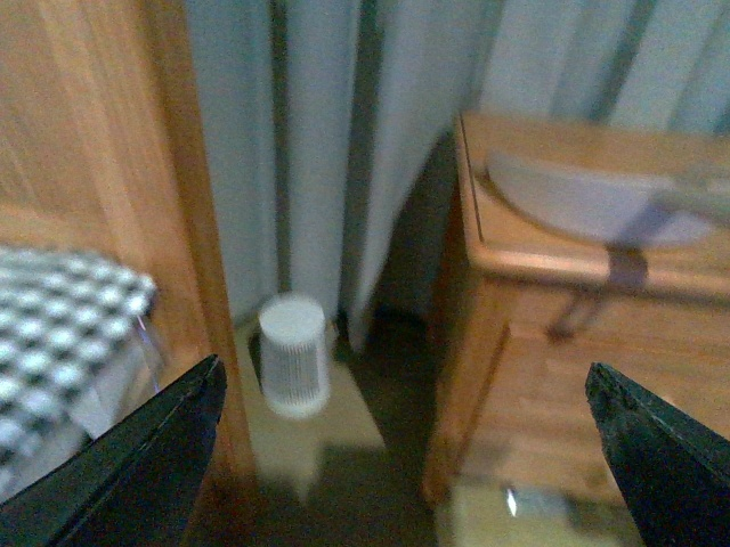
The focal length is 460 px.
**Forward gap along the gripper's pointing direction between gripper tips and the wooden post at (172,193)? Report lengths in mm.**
That'd be 212 millimetres.

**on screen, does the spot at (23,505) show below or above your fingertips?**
The spot at (23,505) appears below the fingertips in the photo.

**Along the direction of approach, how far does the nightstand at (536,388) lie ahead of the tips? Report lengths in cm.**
Estimated 27.3 centimetres.

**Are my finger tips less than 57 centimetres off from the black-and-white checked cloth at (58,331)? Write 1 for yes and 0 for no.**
1

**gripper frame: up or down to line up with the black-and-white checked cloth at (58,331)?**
To aim directly at the black-and-white checked cloth at (58,331), the end effector must shift, in its own frame, down.

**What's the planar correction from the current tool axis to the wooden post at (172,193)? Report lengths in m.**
The alignment correction needed for the wooden post at (172,193) in gripper coordinates is 0.135 metres to the left and 0.031 metres down.

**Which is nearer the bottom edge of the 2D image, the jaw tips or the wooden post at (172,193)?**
The jaw tips are nearer the bottom of the 2D image than the wooden post at (172,193).

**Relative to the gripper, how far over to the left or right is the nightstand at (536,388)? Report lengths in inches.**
Roughly 6.7 inches to the right for the nightstand at (536,388).

